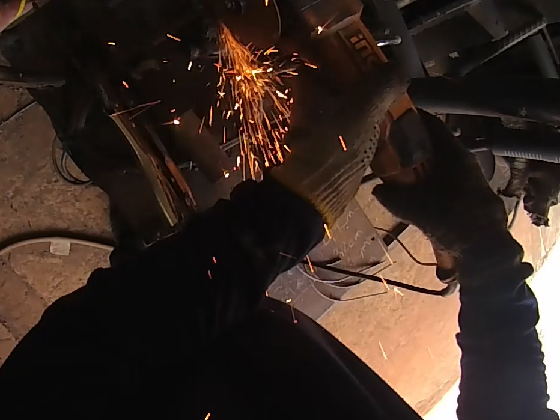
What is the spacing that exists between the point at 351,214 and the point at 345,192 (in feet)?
1.988

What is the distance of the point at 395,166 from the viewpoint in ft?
1.022

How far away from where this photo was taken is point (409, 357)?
1791 millimetres

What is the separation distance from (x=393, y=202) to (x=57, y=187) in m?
1.177

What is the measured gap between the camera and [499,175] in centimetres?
58.9

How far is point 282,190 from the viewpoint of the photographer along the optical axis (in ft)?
0.859

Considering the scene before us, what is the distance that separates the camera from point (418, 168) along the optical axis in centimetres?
31.0

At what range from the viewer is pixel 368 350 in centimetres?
161.0

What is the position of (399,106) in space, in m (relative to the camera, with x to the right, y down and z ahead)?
(0.101, -0.089, 0.293)

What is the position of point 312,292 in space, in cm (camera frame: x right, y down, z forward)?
(7.6, 18.8, 83.7)

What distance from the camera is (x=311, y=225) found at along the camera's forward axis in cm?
26.5

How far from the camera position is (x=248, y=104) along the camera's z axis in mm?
339

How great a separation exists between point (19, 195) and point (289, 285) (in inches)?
38.90

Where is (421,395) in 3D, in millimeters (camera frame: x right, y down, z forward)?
(917, 1088, 1962)

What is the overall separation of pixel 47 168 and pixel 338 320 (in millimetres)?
1277

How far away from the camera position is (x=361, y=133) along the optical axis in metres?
0.258
